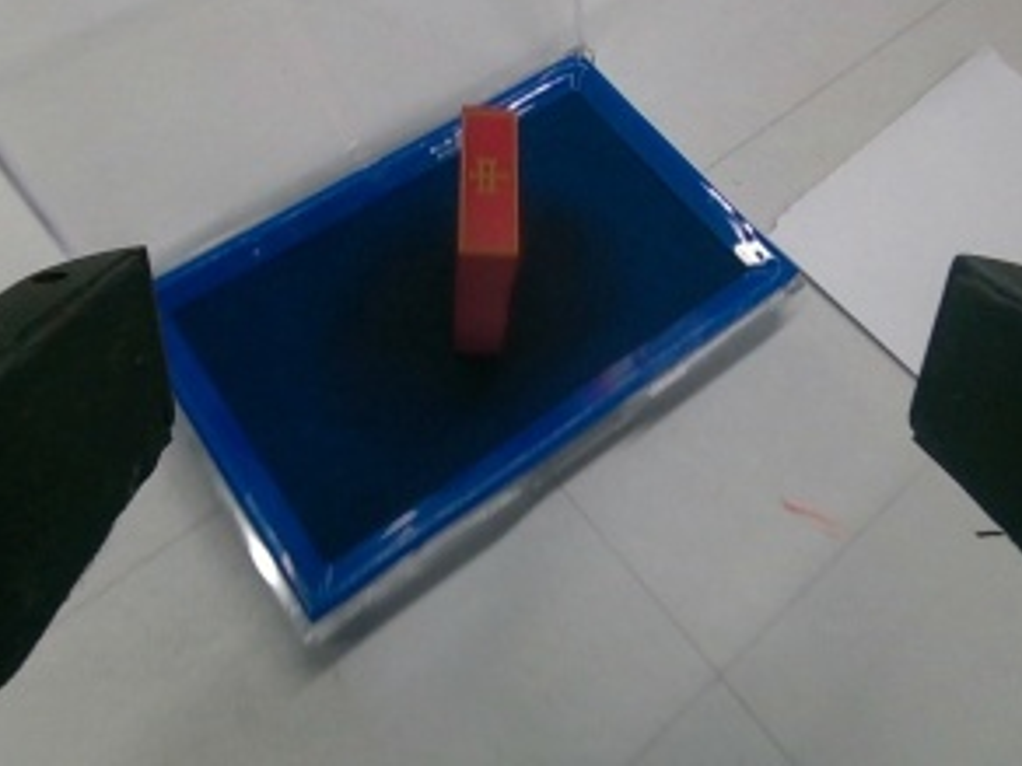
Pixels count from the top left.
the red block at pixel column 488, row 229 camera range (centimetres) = 12.9
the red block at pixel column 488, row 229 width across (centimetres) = 1.1
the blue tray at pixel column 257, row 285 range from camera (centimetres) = 17.1
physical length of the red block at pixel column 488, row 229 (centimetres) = 5.1
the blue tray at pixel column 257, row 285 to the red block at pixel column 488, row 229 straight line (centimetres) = 6.8
